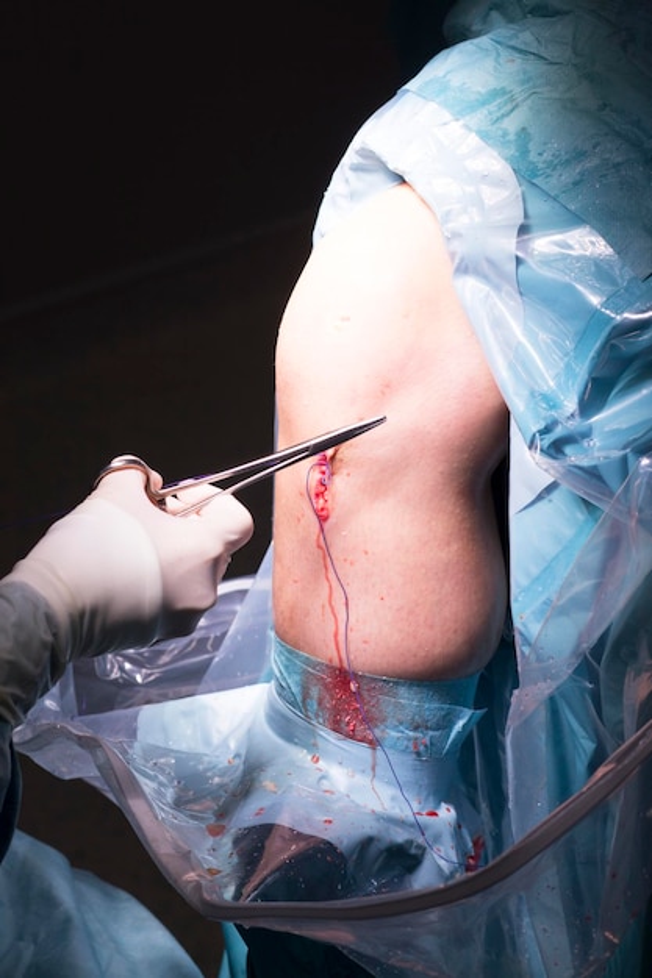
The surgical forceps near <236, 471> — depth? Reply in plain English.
About 104.9 centimeters.
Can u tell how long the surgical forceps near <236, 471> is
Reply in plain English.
I'd say 17.0 centimeters.
